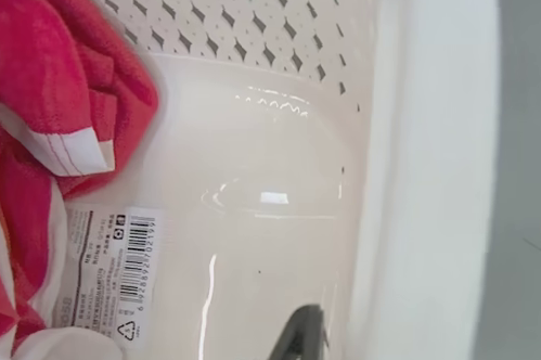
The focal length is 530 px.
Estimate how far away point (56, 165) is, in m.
0.195
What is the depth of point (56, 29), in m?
0.173
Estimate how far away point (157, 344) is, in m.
0.202
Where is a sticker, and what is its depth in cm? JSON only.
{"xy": [110, 273], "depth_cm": 20.6}
